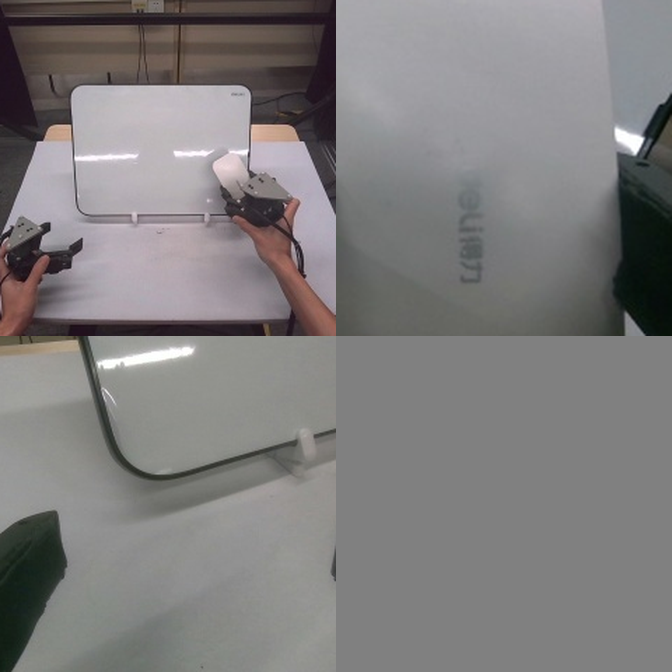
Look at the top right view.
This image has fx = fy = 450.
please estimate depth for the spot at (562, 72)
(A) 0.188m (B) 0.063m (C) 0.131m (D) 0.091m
D
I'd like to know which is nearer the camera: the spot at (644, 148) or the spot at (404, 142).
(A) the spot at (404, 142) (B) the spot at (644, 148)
A
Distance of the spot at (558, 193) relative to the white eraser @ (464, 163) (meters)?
0.018m
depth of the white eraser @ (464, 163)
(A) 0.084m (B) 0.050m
A
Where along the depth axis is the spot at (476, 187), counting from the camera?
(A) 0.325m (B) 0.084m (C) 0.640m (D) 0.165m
B
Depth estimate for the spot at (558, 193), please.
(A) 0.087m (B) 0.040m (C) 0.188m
A
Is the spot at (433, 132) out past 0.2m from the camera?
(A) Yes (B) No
B
